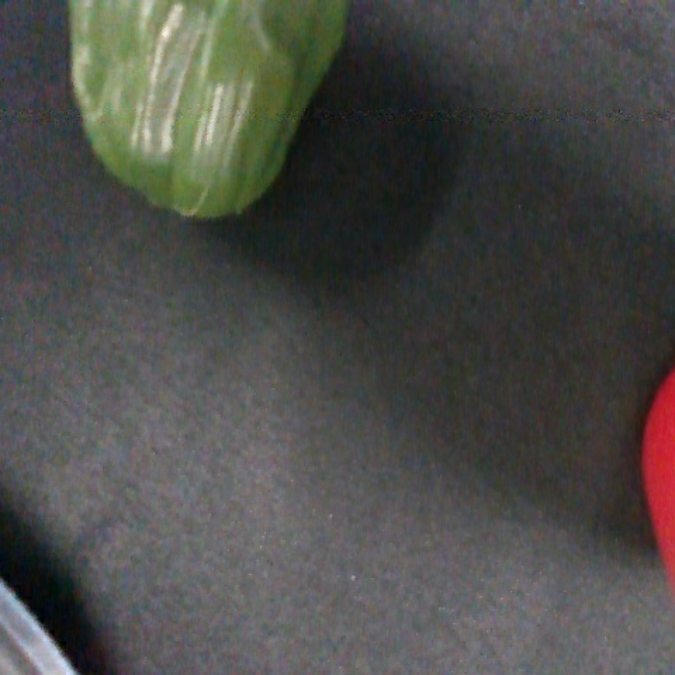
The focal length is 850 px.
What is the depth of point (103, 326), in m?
0.177
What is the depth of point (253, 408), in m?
0.177
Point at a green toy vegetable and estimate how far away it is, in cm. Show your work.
Location: (194, 90)
Opposite edges: (80, 108), (305, 108)
Apparent span = 305 - 80 = 225 px
Real span ~ 3.8 cm
Distance from the camera = focal length * real span / apparent span = 850 * 3.8 / 225 = 14.4 cm
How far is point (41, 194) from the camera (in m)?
0.177
